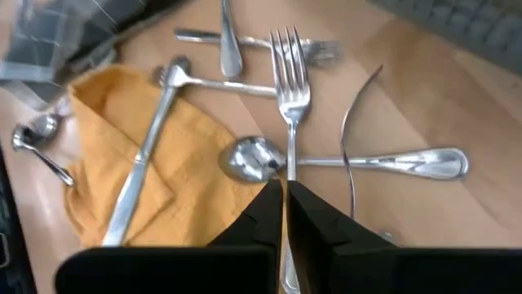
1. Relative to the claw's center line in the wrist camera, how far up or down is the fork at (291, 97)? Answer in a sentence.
To bring the jaws onto the fork at (291, 97) vertically in the wrist view, the gripper should travel 0.6 inches up.
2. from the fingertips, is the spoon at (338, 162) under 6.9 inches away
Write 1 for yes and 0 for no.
1
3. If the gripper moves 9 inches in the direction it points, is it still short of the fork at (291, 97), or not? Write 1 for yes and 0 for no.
0
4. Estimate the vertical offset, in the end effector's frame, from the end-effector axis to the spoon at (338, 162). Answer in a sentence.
The up/down offset of the spoon at (338, 162) from the tool axis, in the gripper's own frame, is 1.0 inches down.
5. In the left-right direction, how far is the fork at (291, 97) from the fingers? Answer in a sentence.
Taken left-right from the claw, the fork at (291, 97) is located 0.6 inches to the right.
